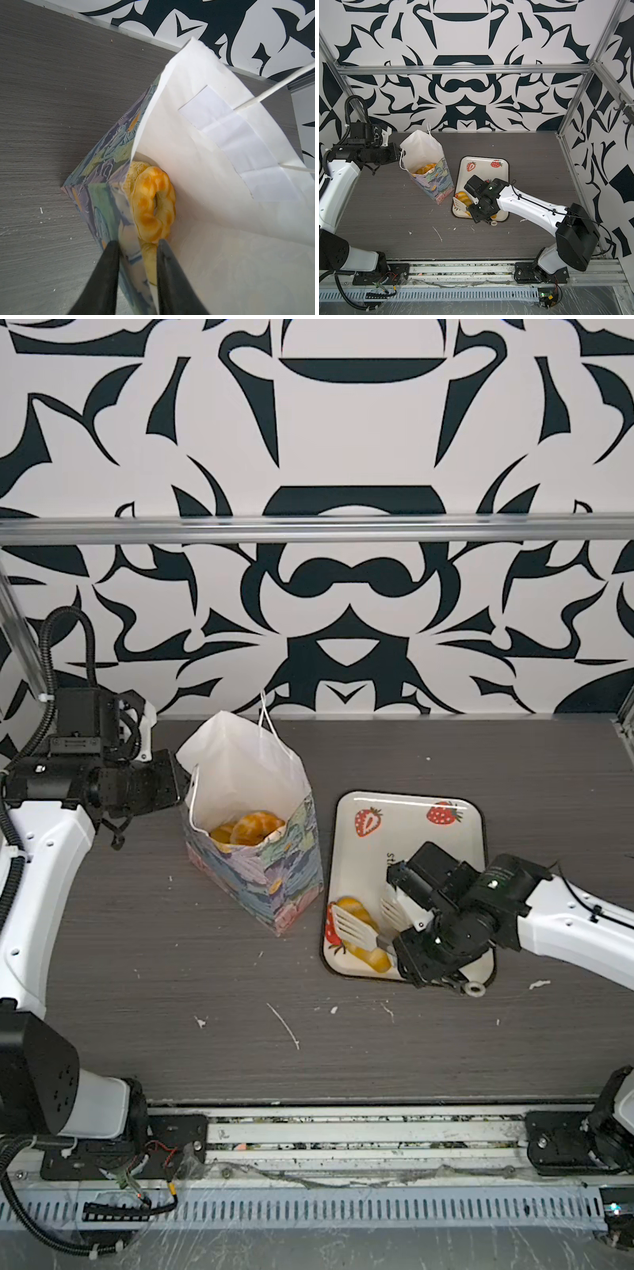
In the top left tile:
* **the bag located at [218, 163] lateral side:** Right.
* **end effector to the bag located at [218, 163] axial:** 3.6 in.
